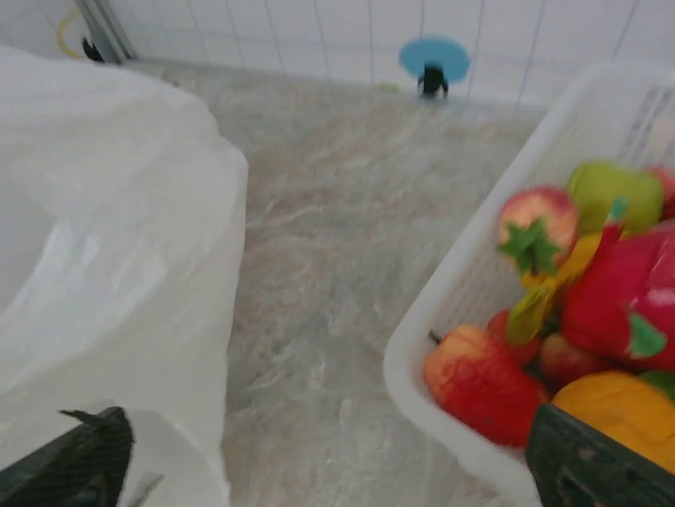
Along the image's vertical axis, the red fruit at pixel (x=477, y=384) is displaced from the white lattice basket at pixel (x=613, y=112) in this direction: down.
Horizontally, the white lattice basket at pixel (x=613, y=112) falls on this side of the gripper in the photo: right
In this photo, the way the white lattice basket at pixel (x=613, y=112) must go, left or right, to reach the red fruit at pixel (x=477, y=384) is left.
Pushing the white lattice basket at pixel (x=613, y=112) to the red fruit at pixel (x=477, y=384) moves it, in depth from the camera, closer
